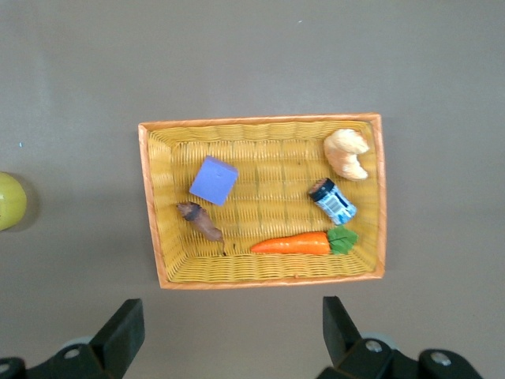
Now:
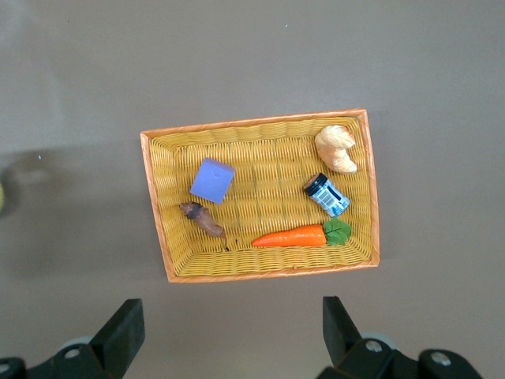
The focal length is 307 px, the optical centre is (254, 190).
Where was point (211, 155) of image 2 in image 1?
[212, 153]
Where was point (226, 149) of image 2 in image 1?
[229, 148]
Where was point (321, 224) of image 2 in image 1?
[325, 232]
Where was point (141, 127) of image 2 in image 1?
[138, 118]
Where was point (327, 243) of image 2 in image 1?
[330, 252]
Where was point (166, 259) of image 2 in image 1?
[158, 263]
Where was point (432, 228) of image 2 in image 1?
[436, 240]
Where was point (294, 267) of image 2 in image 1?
[296, 276]
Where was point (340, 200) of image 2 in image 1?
[347, 208]
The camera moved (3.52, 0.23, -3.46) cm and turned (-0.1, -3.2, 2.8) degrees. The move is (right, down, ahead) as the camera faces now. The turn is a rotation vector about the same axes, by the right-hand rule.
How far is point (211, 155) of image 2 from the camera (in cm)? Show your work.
Match in image 1: (212, 153)
Lens distortion: small
Corrected for the turn = (212, 153) rotated by (0.1, 3.2, -2.8) degrees = (228, 154)
Parallax in x = 228 - 211 = 17 px
Pixels from centre = 228 - 254 = -26 px
Depth = (focal length · move right - pixels from centre · move ahead) / parallax = (307 · 3.52 - (-26) · (-3.46)) / 17 = (1080.64 - 89.96) / 17 = 990.68 / 17 = 58.3 cm
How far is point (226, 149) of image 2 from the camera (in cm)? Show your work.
Match in image 1: (229, 148)
Lens distortion: small
Corrected for the turn = (229, 148) rotated by (0.1, 3.2, -2.8) degrees = (244, 148)
Parallax in x = 244 - 226 = 18 px
Pixels from centre = 244 - 254 = -10 px
Depth = (focal length · move right - pixels from centre · move ahead) / parallax = (307 · 3.52 - (-10) · (-3.46)) / 18 = (1080.64 - 34.6) / 18 = 1046.04 / 18 = 58.1 cm
